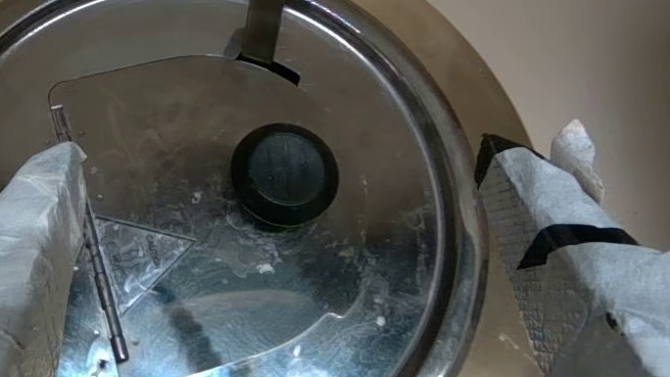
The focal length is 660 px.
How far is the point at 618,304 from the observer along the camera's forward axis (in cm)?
8.8

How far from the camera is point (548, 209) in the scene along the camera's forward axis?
0.106m

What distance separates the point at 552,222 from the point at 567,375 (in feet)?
0.072

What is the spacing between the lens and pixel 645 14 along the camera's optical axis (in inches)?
13.85

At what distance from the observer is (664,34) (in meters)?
0.348

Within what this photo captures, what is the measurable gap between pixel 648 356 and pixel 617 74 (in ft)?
0.924

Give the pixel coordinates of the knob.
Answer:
(284, 176)

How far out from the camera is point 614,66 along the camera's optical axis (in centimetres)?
33.6

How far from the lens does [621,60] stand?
0.338 m

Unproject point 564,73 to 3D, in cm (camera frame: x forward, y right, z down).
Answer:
(33.0, 10.5, -5.4)

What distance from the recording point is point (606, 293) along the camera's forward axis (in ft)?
0.294

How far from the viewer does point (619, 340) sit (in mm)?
84

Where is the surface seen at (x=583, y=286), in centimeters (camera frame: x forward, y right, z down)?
(9.3, 3.2, 1.3)
